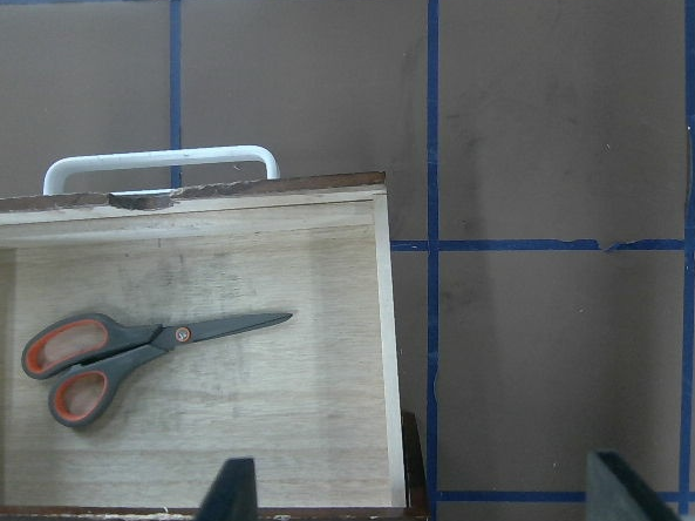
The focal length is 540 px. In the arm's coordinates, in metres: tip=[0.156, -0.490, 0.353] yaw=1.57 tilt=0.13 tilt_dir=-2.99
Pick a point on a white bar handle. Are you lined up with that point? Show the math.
White bar handle: at (66, 167)
Where the gripper would land: (402, 340)
Error right in the image ≈ -0.234 m
Error up in the image ≈ 0.140 m
Image right, in the arm's axes = (cos(yaw), sin(yaw)) = (cos(1.57), sin(1.57)) = (0.001, 1.000)
Image up, in the arm's axes = (-sin(yaw), cos(yaw)) = (-1.000, 0.001)
Move = error right · image right + error up · image up = -0.234 · (0.001, 1.000) + 0.140 · (-1.000, 0.001) = (-0.140, -0.234) m
Goal = tip + move = (0.156, -0.490) + (-0.140, -0.234) = (0.016, -0.724) m
Length of the move = √((-0.140)² + (-0.234)²) = 0.273 m
Lined up (within 0.02 m)? 0.273 ≥ 0.02, so no
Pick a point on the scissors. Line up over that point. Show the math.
Scissors: at (95, 351)
Where the gripper would land: (402, 340)
Error right in the image ≈ -0.222 m
Error up in the image ≈ 0.010 m, ignoring height (the point only appears below the landing spot because of the viewpoint)
Image right, in the arm's axes = (cos(yaw), sin(yaw)) = (cos(1.57), sin(1.57)) = (0.001, 1.000)
Image up, in the arm's axes = (-sin(yaw), cos(yaw)) = (-1.000, 0.001)
Move = error right · image right + error up · image up = -0.222 · (0.001, 1.000) + 0.010 · (-1.000, 0.001) = (-0.010, -0.222) m
Goal = tip + move = (0.156, -0.490) + (-0.010, -0.222) = (0.146, -0.712) m
Length of the move = √((-0.010)² + (-0.222)²) = 0.222 m
Lined up before the move (within 0.02 m)? 0.222 ≥ 0.02, so no
